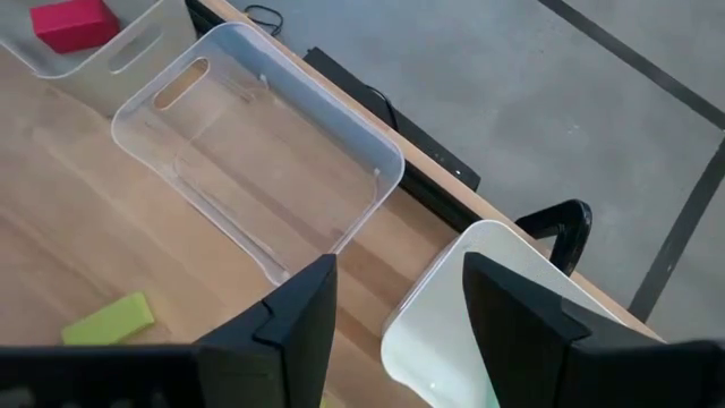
Operator: In the camera view, which side of the yellow-green block @ (104, 328), left or right, faces away from the gripper?
Robot: Left.
Operator: Dragging the red block @ (74, 23) to the right in the image: toward the centre or away from the centre?
Robot: Toward the centre.
